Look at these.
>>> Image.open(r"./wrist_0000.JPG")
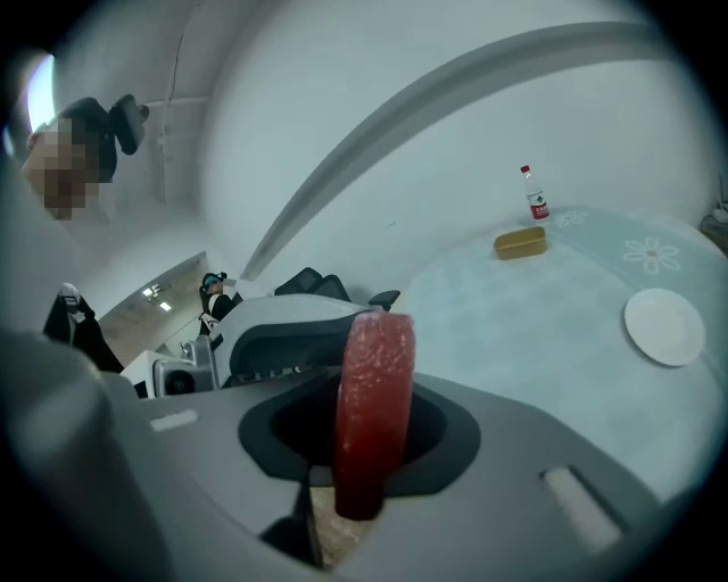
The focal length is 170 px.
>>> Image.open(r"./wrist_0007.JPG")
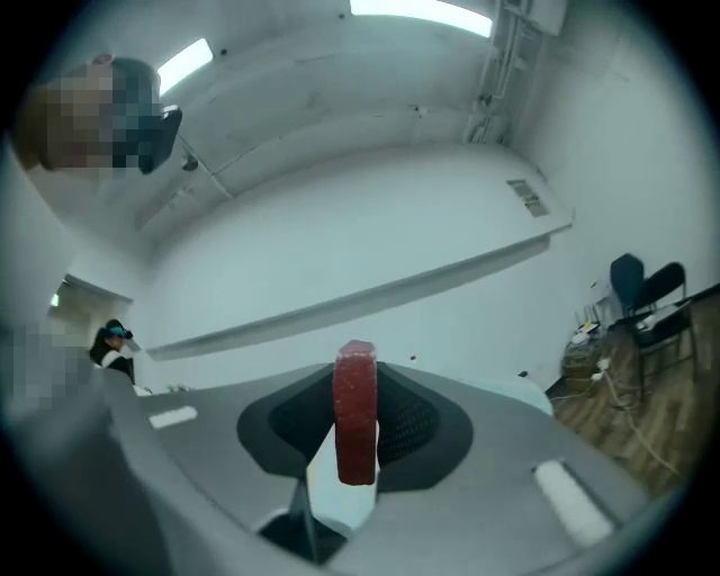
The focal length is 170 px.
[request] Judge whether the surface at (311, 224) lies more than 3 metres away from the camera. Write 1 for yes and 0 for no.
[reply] 0
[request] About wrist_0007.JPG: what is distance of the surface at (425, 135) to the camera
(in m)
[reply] around 1.532 metres
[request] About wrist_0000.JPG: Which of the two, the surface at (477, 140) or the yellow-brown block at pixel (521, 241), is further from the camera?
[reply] the surface at (477, 140)
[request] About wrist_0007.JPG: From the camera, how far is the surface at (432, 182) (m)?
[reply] around 1.414 metres
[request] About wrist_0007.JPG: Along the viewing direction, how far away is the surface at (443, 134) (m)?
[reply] around 1.519 metres
